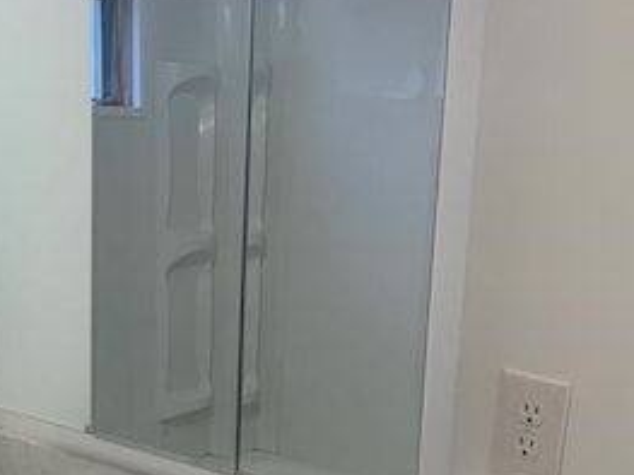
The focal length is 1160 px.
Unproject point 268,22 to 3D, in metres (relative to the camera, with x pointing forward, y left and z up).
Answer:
(1.37, 0.06, 0.24)

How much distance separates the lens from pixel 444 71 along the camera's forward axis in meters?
1.23

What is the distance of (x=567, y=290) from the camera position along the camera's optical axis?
1225 mm

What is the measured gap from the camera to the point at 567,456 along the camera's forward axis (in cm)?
124

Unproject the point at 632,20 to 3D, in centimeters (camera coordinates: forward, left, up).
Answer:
(116, -29, 20)

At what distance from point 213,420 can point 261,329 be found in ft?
0.45

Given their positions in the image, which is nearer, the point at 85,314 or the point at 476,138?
the point at 476,138

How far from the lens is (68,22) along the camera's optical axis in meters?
1.59

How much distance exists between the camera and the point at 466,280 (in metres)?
1.29

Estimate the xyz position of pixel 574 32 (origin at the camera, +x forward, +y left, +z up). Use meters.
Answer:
(1.20, -0.24, 0.19)

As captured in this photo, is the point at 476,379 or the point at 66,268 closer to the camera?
the point at 476,379

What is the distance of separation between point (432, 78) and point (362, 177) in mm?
140

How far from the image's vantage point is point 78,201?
1618 millimetres

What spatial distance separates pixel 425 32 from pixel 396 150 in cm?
12

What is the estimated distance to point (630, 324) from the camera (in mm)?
1191

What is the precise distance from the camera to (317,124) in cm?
136

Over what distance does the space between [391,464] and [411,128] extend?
0.37 meters

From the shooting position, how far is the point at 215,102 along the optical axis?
1437mm

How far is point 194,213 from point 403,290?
0.32 m

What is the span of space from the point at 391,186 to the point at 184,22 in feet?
1.17

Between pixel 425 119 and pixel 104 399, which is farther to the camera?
pixel 104 399
